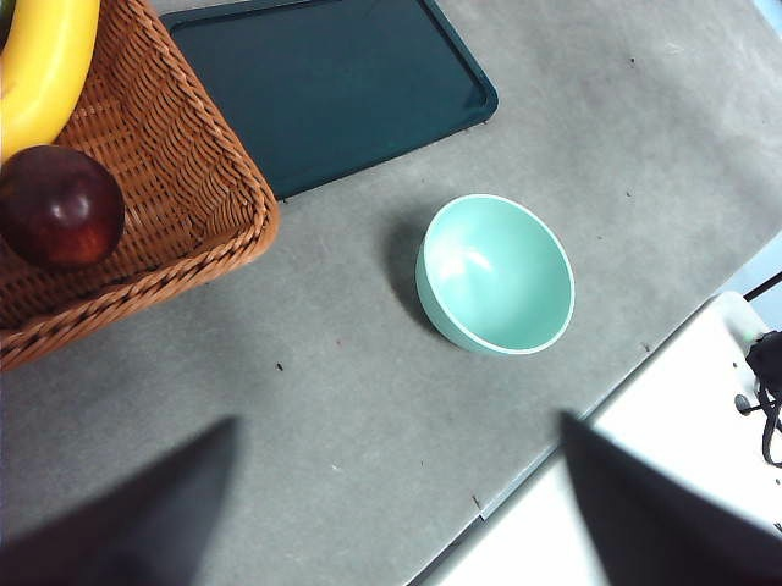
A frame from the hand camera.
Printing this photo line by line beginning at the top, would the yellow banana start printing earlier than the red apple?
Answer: Yes.
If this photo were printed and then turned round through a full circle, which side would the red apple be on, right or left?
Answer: Left.
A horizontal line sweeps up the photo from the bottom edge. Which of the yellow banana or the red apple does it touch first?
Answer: The red apple.
